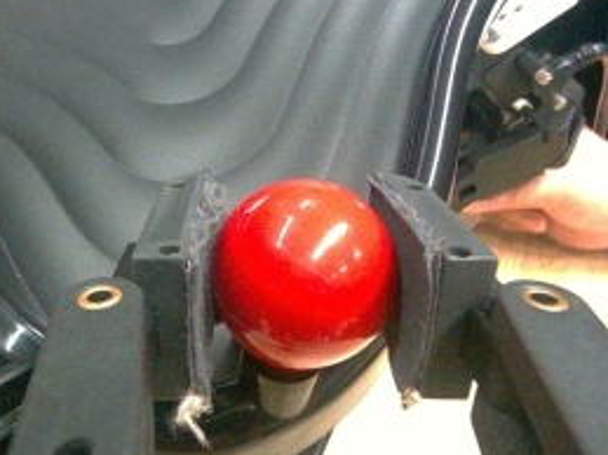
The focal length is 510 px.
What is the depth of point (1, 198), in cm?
15.2
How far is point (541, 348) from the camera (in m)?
0.060
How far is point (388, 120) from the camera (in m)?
0.165
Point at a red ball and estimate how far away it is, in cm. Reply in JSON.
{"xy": [306, 270], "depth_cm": 7.7}
